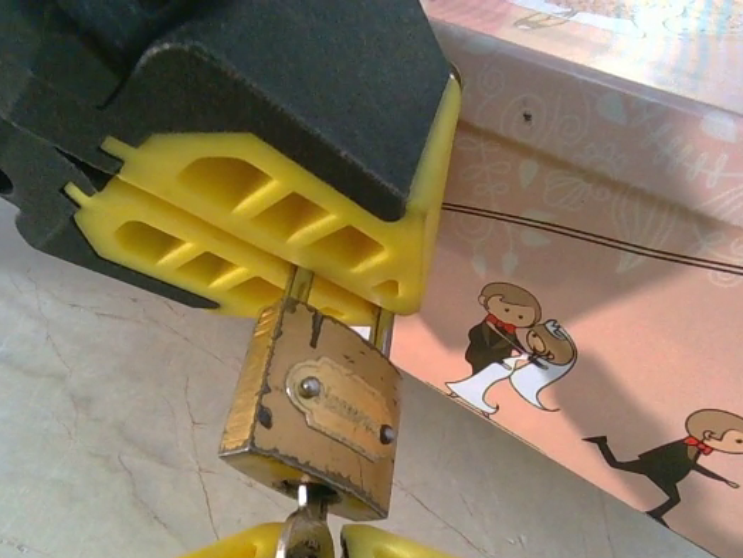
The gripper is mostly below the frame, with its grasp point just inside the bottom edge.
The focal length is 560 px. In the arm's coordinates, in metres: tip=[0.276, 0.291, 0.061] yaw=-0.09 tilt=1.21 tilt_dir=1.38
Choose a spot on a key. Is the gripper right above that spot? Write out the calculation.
Key: pixel (304, 545)
Where the gripper would land: (317, 553)
Gap right in the picture ≈ -0.006 m
Gap up in the picture ≈ -0.005 m
Picture right, in the arm's axes = (cos(yaw), sin(yaw)) = (cos(-0.09), sin(-0.09)) = (0.996, -0.090)
Picture up, in the arm's axes = (-sin(yaw), cos(yaw)) = (0.090, 0.996)
Move = gap right · picture right + gap up · picture up = -0.006 · (0.996, -0.090) + (-0.005) · (0.090, 0.996) = (-0.006, -0.004) m
New position = tip + move = (0.276, 0.291) + (-0.006, -0.004) = (0.270, 0.287) m
Distance to move = √((-0.006)² + (-0.004)²) = 0.007 m
Lined up (within 0.02 m)? 0.007 < 0.02, so yes
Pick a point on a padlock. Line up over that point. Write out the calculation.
Padlock: pixel (312, 412)
Where the gripper would land: (317, 553)
Gap right in the picture ≈ -0.007 m
Gap up in the picture ≈ 0.011 m
Picture right, in the arm's axes = (cos(yaw), sin(yaw)) = (cos(-0.09), sin(-0.09)) = (0.996, -0.090)
Picture up, in the arm's axes = (-sin(yaw), cos(yaw)) = (0.090, 0.996)
Move = gap right · picture right + gap up · picture up = -0.007 · (0.996, -0.090) + 0.011 · (0.090, 0.996) = (-0.006, 0.012) m
New position = tip + move = (0.276, 0.291) + (-0.006, 0.012) = (0.270, 0.303) m
Distance to move = √((-0.006)² + 0.012²) = 0.013 m
Lined up to begin with (within 0.02 m)? 0.013 < 0.02, so yes
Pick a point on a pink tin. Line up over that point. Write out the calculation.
Pink tin: pixel (655, 271)
Where the gripper would land: (317, 553)
Gap right in the picture ≈ 0.057 m
Gap up in the picture ≈ 0.044 m
Picture right, in the arm's axes = (cos(yaw), sin(yaw)) = (cos(-0.09), sin(-0.09)) = (0.996, -0.090)
Picture up, in the arm's axes = (-sin(yaw), cos(yaw)) = (0.090, 0.996)
Move = gap right · picture right + gap up · picture up = 0.057 · (0.996, -0.090) + 0.044 · (0.090, 0.996) = (0.061, 0.039) m
New position = tip + move = (0.276, 0.291) + (0.061, 0.039) = (0.337, 0.330) m
Distance to move = √(0.061² + 0.039²) = 0.072 m
Lined up to begin with (within 0.02 m)? 0.072 ≥ 0.02, so no
